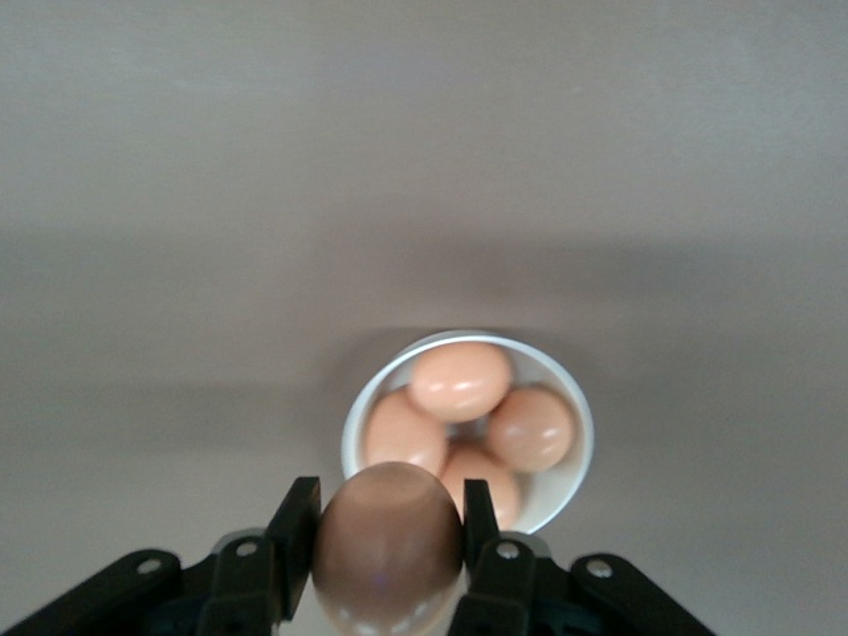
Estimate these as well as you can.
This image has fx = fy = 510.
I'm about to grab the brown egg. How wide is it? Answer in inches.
I'd estimate 1.8 inches.
